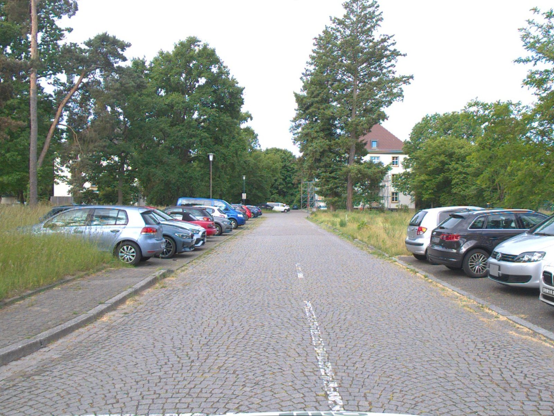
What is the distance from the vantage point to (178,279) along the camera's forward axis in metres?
12.5

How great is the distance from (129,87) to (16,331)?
57.4 meters

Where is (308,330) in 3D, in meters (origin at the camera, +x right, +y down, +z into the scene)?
(0.40, 1.48, 7.09)

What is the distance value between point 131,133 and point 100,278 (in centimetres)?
7008

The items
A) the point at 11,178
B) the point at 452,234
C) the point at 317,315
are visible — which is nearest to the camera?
the point at 317,315

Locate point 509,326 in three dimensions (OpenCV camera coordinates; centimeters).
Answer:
(327, 159, 777)

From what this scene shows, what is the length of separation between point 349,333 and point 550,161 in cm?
1259

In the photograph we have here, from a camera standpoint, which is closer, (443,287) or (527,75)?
(443,287)

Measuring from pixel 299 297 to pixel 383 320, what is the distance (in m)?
2.10

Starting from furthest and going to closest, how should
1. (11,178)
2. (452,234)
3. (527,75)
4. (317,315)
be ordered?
(11,178), (527,75), (452,234), (317,315)

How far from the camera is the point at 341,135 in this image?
76.2 meters

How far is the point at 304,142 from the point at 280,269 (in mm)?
64869

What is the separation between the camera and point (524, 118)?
676 inches

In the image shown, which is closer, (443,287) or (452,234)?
(443,287)

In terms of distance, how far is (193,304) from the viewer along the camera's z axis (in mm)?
9120

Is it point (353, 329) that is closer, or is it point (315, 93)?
point (353, 329)

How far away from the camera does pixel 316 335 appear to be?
6761 millimetres

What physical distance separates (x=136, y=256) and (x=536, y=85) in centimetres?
1312

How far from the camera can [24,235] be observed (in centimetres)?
981

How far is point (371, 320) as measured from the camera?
25.0 ft

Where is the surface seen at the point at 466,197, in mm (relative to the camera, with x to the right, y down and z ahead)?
(25928, -1384, 75734)

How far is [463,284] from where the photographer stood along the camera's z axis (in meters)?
11.5

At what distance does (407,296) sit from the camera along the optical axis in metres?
9.78
